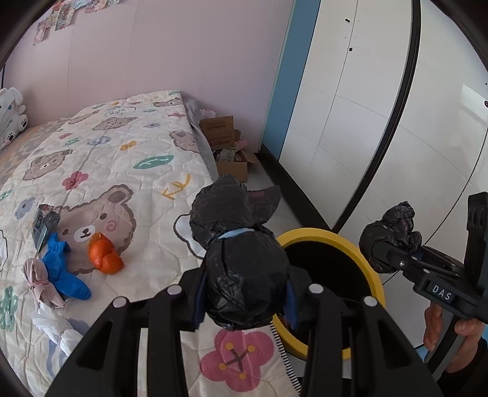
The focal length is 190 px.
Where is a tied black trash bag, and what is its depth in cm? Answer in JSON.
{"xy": [246, 262], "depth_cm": 8.8}
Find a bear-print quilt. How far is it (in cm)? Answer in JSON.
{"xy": [122, 171], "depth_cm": 38.3}
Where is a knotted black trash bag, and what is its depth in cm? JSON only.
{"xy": [393, 229], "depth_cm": 15.0}
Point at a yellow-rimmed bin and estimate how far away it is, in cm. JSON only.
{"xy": [334, 264], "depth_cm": 39.0}
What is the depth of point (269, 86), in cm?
135.9
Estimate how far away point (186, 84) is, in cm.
118.8
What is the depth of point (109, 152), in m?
0.454
